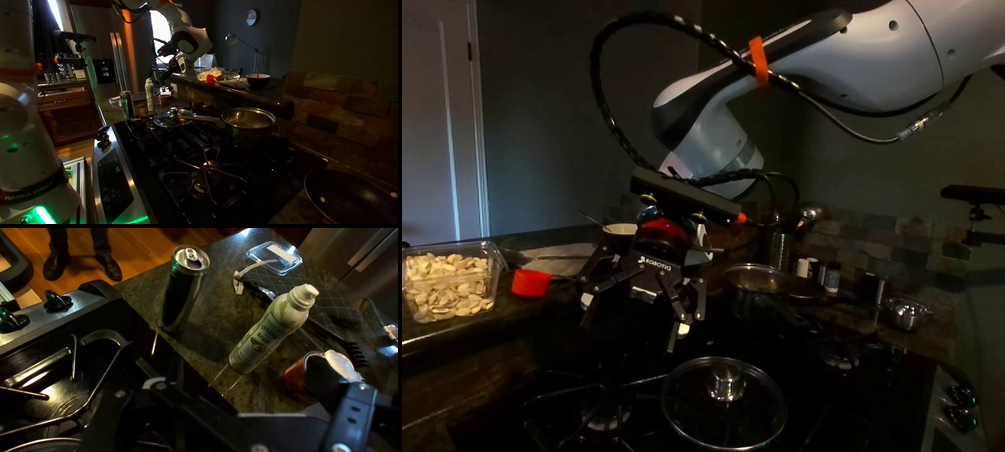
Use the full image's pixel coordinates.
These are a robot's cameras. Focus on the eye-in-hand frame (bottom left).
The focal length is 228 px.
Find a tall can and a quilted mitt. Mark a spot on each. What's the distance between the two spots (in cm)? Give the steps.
Tall can: pixel (183, 290), depth ≈ 34.4 cm
Quilted mitt: pixel (326, 300), depth ≈ 62.4 cm
Gap in the image plane ≈ 37.0 cm
Depth gap = 62.4 − 34.4 = 28.0 cm
Straight-line distance = √(gap in the image plane² + depth gap²) = √(37.0² + 28.0²) = 46.4 cm
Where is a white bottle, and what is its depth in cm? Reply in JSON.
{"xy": [264, 337], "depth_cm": 34.8}
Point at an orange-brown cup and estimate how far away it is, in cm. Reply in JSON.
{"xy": [295, 374], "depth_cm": 44.0}
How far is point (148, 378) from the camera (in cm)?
34.8
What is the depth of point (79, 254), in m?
1.617
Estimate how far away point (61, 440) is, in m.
0.241
